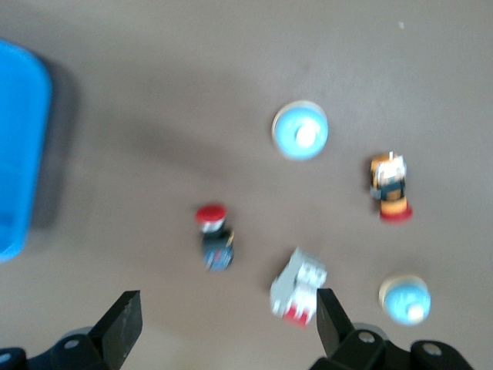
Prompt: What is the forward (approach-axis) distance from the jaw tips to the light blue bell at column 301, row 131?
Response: 161 millimeters

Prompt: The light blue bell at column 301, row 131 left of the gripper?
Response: no

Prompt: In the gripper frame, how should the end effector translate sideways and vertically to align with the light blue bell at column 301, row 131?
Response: right: 68 millimeters and up: 99 millimeters

